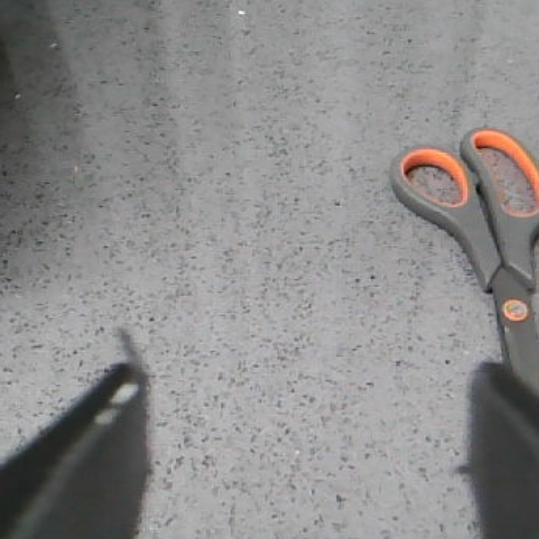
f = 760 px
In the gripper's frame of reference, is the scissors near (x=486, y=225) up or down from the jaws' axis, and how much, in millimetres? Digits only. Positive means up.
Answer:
-64
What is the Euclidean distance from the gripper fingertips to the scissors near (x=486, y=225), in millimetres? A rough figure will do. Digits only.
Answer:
258
